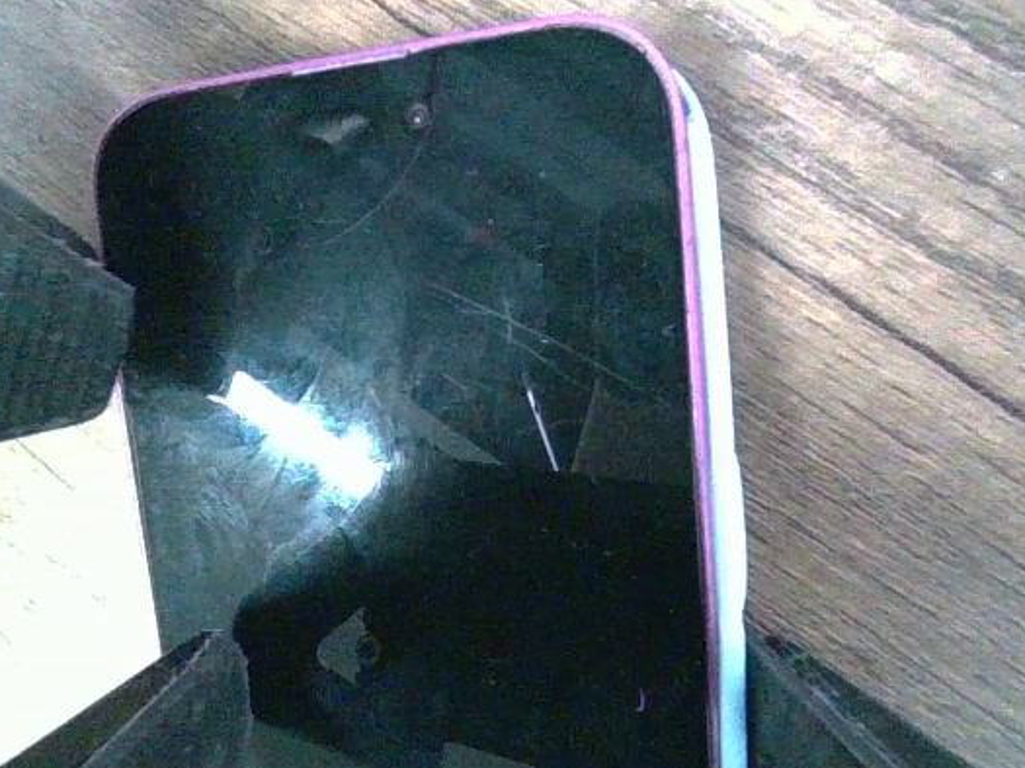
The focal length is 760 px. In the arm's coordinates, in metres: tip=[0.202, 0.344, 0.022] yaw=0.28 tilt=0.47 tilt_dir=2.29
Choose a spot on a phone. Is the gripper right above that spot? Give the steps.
Phone: pixel (428, 372)
Going straight down, the gripper lands at: (491, 681)
Offset right in the image ≈ -0.006 m
Offset up in the image ≈ 0.038 m
Image right, in the arm's axes = (cos(yaw), sin(yaw)) = (cos(0.28), sin(0.28)) = (0.961, 0.276)
Image up, in the arm's axes = (-sin(yaw), cos(yaw)) = (-0.276, 0.961)
Move = offset right × image right + offset up × image up = -0.006 × (0.961, 0.276) + 0.038 × (-0.276, 0.961) = (-0.016, 0.035) m
Target = tip + move = (0.202, 0.344) + (-0.016, 0.035) = (0.186, 0.379) m
Length of the move = √((-0.016)² + 0.035²) = 0.038 m
Lined up (within 0.02 m)? 0.038 ≥ 0.02, so no
